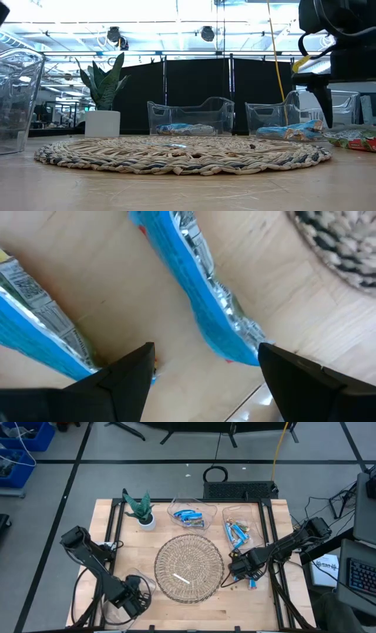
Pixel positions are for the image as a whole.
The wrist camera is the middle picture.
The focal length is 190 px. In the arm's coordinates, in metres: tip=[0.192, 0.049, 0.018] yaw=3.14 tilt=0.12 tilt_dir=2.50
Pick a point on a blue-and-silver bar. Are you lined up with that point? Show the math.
Blue-and-silver bar: pixel (202, 304)
Where the gripper would land: (203, 339)
Gap right in the image: about -0.002 m
Gap up in the image: about 0.026 m
Image right, in the arm's axes = (cos(yaw), sin(yaw)) = (cos(3.14), sin(3.14)) = (-1.000, 0.002)
Image up, in the arm's axes = (-sin(yaw), cos(yaw)) = (-0.002, -1.000)
Move = gap right * image right + gap up * image up = -0.002 * (-1.000, 0.002) + 0.026 * (-0.002, -1.000) = (0.002, -0.026) m
Goal = tip + move = (0.192, 0.049) + (0.002, -0.026) = (0.194, 0.023) m
Length of the move = sqrt(0.002^2 + (-0.026)^2) = 0.026 m
Lined up (within 0.02 m)? 0.026 >= 0.02, so no
